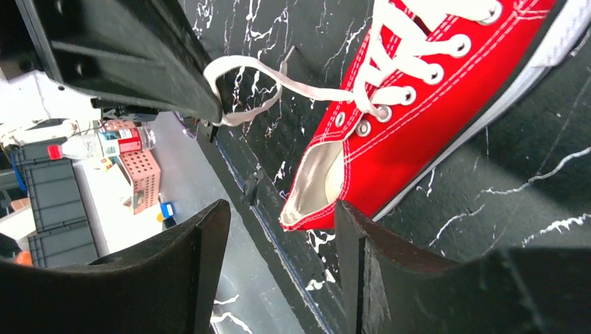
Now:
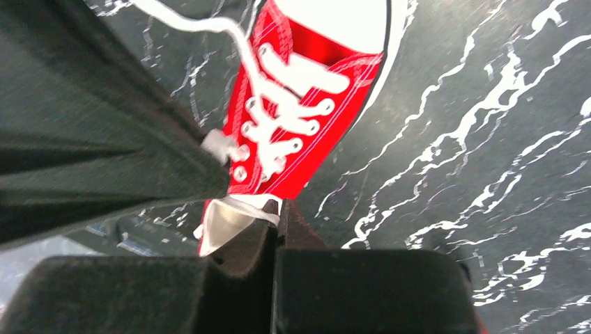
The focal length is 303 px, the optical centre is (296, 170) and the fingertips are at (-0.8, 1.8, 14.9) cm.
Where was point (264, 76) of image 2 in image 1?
[395, 5]
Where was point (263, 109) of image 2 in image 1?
[383, 45]
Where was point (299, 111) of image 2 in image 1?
[423, 49]
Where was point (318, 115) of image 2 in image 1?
[446, 56]
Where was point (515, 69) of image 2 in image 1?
out of view
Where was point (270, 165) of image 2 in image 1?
[372, 114]
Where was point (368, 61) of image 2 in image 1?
out of view
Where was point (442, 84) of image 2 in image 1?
out of view
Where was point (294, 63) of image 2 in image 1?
out of view
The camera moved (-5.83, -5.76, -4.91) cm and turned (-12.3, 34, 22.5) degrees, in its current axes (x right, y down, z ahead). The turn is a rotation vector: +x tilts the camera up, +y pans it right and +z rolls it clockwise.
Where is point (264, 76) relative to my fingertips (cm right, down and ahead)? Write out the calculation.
Same point in image 1: (395, 5)
Lens distortion: small
With the camera's turn undone = (395, 5) rotated by (12.3, -34, -22.5) degrees = (110, -98)
Parallax in y = -98 - 76 = -174 px
Pixels from centre = -98 - 170 = -268 px
Depth = (focal length * move down - pixels from centre * move ahead) / parallax = (303 * (-5.76) - (-268) * (-4.91)) / (-174) = (-1745.28 - 1315.88) / (-174) = -3061.16 / (-174) = 17.6 cm
Right of the camera = (x - centre x) * depth / focal length = (264 - 296) * 17.6 / 303 = -1.9 cm
Down from the camera = (y - centre y) * depth / focal length = (76 - 170) * 17.6 / 303 = -5.5 cm
From the fingertips = (right, down, depth) - fingertips = (-1.9, -5.5, 17.6) - (-0.8, 1.8, 14.9) = (-1.1, -7.3, 2.7) cm
Would closing now pinch that exact spot? no
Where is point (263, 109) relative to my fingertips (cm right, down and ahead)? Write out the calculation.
Same point in image 1: (383, 45)
Lens distortion: small
With the camera's turn undone = (383, 45) rotated by (12.3, -34, -22.5) degrees = (118, -42)
Parallax in y = -42 - 109 = -151 px
Pixels from centre = -42 - 170 = -212 px
Depth = (focal length * move down - pixels from centre * move ahead) / parallax = (303 * (-5.76) - (-212) * (-4.91)) / (-151) = (-1745.28 - 1040.92) / (-151) = -2786.2 / (-151) = 18.5 cm
Right of the camera = (x - centre x) * depth / focal length = (263 - 296) * 18.5 / 303 = -2.0 cm
Down from the camera = (y - centre y) * depth / focal length = (109 - 170) * 18.5 / 303 = -3.7 cm
From the fingertips = (right, down, depth) - fingertips = (-2.0, -3.7, 18.5) - (-0.8, 1.8, 14.9) = (-1.2, -5.5, 3.6) cm
Would closing now pinch that exact spot? no
